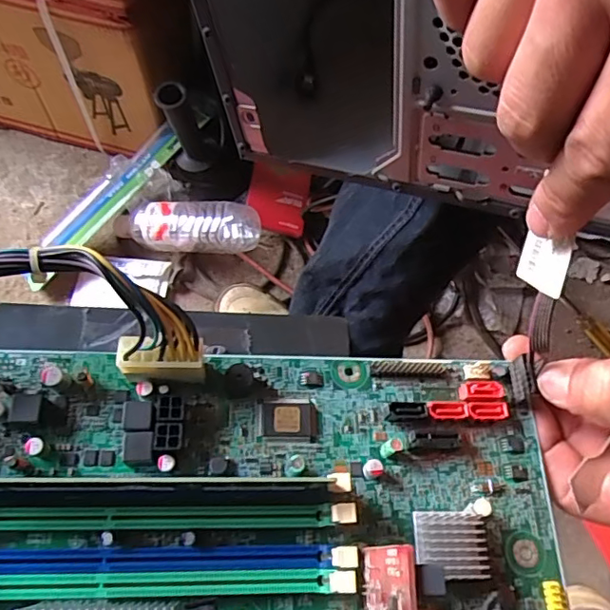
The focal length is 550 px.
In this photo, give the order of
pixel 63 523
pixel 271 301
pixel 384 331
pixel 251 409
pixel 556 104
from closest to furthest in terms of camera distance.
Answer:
pixel 556 104, pixel 63 523, pixel 251 409, pixel 384 331, pixel 271 301

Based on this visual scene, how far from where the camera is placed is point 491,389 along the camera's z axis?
0.762 feet

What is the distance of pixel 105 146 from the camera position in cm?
86.5

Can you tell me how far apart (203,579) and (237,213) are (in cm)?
57.0

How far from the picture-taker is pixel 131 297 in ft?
0.64

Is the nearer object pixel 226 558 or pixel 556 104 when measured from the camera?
pixel 556 104

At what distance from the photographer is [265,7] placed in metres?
0.34

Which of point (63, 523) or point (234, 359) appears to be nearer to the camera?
point (63, 523)

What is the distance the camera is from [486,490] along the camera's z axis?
221 mm

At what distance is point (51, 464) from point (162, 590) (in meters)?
0.06

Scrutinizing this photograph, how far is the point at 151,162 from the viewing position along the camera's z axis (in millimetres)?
787

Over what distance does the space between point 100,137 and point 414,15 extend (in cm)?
74.6

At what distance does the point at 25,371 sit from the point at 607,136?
0.22 m

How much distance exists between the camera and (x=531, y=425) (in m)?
0.24

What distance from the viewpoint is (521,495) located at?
8.79 inches

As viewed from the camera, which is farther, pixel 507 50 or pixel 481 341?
pixel 481 341

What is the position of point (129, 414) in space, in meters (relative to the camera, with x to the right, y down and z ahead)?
(-0.067, 0.042, 0.211)

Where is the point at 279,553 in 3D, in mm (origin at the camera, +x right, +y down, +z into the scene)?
(-9, 90, 199)

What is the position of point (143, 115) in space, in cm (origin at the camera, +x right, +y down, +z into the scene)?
(-22.7, -26.8, 77.4)

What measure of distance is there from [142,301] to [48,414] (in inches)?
2.49

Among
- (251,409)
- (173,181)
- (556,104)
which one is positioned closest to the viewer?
(556,104)

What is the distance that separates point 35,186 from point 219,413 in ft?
2.54

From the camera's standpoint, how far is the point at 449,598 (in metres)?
0.20
